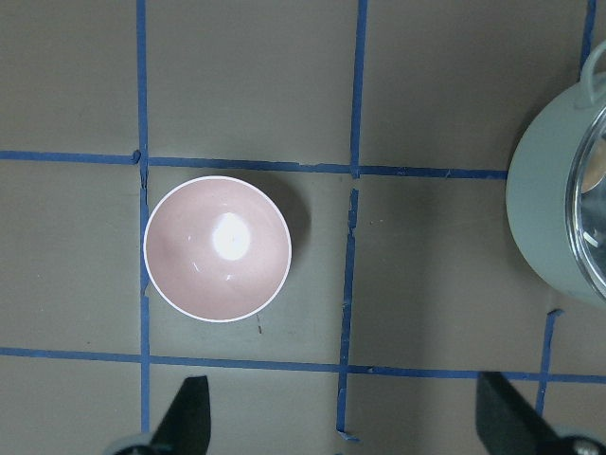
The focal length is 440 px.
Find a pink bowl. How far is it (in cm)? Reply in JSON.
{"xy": [218, 250], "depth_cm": 50.7}
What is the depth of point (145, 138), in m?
0.496
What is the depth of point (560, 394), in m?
0.528
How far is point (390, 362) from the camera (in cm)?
52.6
